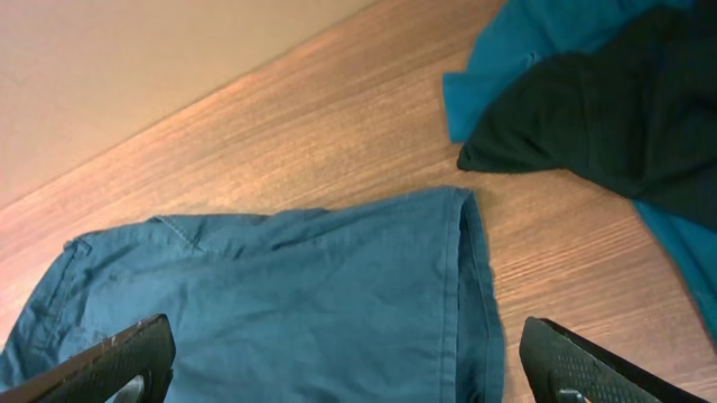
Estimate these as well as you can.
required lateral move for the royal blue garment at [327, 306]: Left.
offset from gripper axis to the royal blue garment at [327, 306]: Left by 2.5 cm, then down by 14.6 cm.
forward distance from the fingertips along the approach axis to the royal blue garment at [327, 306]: 18.0 cm.
